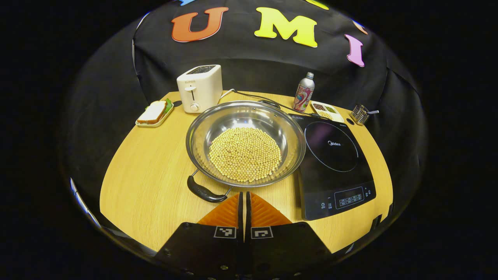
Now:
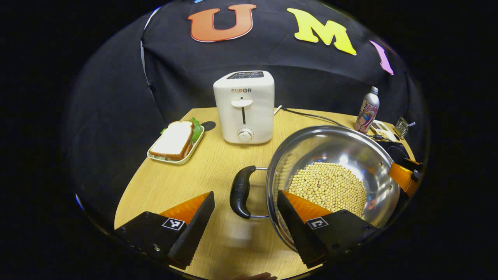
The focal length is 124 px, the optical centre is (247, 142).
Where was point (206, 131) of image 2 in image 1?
[175, 106]
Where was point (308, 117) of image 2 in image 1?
[251, 97]
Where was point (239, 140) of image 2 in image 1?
[191, 111]
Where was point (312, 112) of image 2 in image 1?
[257, 94]
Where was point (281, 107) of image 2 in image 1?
[232, 90]
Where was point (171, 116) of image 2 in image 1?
[153, 98]
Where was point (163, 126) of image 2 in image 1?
[147, 104]
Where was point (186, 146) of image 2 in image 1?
[160, 116]
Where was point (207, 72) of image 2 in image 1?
[182, 65]
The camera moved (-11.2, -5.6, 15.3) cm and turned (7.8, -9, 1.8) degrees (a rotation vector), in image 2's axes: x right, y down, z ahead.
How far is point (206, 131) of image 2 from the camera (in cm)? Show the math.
Same point in image 1: (175, 106)
Lens distortion: too large to triangulate
Estimated depth ≈ 33.2 cm
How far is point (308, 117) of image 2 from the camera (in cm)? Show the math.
Same point in image 1: (251, 97)
Lens distortion: too large to triangulate
Estimated depth ≈ 37.3 cm
